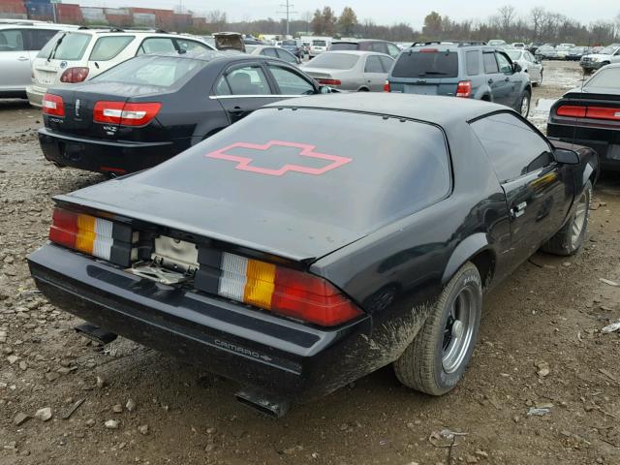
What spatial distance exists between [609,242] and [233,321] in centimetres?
436

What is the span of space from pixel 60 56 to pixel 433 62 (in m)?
6.61

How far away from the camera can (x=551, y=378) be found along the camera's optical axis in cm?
313

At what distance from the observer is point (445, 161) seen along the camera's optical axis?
2.95 m

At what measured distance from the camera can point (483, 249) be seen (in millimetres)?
2959

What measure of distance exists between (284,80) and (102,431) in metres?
5.14

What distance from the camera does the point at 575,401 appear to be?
9.61 feet

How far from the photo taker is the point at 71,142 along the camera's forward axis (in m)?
5.51

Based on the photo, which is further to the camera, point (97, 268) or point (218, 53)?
point (218, 53)

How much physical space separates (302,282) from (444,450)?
3.54ft

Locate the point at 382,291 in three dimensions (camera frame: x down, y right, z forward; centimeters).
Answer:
(23, 29, 229)

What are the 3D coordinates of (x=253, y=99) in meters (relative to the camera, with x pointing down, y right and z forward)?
(-1.45, -0.62, 6.30)

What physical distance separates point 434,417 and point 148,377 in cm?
148

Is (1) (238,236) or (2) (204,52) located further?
(2) (204,52)

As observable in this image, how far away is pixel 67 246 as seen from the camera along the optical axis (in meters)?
2.79

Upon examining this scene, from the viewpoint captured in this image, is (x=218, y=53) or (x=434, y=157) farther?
(x=218, y=53)

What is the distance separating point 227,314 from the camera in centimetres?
225

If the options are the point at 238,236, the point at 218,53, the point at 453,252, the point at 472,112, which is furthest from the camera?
the point at 218,53

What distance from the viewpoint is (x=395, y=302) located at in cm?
235

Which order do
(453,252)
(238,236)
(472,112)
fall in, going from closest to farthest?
(238,236) → (453,252) → (472,112)

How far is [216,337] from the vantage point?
2234 millimetres

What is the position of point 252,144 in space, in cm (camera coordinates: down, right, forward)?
(-47, -31, 313)

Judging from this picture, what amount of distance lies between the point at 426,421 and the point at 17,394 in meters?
2.00
